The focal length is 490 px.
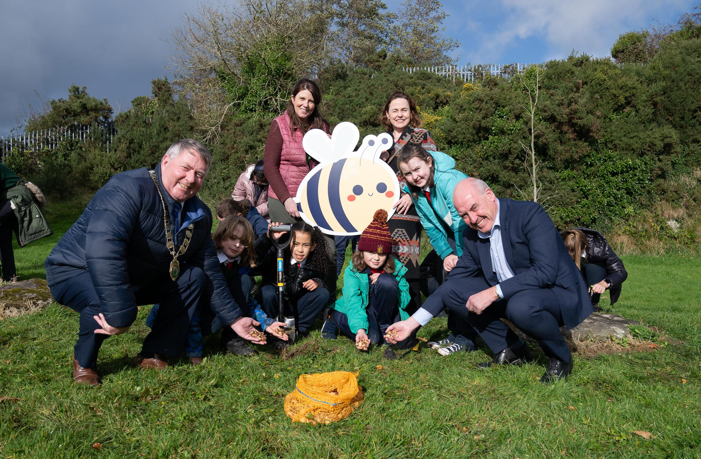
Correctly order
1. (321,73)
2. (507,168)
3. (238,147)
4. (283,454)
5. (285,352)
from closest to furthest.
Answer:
(283,454), (285,352), (507,168), (238,147), (321,73)

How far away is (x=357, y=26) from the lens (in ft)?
103

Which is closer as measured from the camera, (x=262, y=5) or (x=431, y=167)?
(x=431, y=167)

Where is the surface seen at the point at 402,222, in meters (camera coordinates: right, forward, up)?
(0.52, 5.04, 0.07)

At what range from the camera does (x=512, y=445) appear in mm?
2684

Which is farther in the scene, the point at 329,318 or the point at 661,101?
the point at 661,101

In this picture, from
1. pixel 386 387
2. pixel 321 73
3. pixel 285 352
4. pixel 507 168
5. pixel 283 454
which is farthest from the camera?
pixel 321 73

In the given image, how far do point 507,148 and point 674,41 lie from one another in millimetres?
8315

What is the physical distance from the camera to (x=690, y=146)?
1456cm

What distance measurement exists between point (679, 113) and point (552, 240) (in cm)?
1452

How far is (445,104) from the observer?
748 inches

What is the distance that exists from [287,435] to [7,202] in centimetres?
565

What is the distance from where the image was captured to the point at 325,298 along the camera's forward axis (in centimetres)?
494

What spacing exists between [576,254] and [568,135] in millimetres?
9161

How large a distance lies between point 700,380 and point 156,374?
4004 mm

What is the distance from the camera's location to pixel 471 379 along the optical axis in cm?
364

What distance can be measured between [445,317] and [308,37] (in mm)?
17600

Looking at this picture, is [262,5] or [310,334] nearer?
[310,334]

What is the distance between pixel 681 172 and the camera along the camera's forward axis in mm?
14116

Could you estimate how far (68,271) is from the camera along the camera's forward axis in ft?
11.3

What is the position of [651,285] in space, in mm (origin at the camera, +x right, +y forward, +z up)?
(5750, 9598, -1075)

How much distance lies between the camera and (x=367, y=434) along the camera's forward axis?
2.76 m

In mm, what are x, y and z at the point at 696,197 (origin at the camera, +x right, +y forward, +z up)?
(9360, 13671, 863)
